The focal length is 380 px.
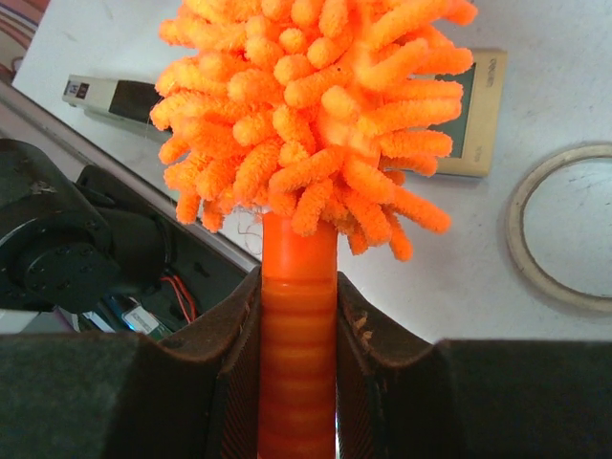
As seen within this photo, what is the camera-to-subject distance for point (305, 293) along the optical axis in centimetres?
10.9

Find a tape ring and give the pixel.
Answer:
(564,229)

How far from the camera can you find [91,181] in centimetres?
33.2

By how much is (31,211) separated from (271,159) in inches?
5.66

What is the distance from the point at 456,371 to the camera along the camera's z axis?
1.32 inches

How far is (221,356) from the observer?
2.58 inches

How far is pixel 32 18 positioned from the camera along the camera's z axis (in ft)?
1.420

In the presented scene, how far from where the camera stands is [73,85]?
0.311 meters

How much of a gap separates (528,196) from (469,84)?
76mm

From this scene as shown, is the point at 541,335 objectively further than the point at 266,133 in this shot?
Yes

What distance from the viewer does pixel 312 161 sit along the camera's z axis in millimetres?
96

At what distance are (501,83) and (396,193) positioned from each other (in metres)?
0.168

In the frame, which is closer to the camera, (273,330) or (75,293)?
(273,330)

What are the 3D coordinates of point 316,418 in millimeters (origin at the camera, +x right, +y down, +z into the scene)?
(3, 51, 105)

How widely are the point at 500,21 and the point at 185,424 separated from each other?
0.284m

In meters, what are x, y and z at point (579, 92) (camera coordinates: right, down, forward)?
(0.162, -0.084, 0.222)

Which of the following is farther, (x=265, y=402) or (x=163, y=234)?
(x=163, y=234)

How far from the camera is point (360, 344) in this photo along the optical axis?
0.078 meters
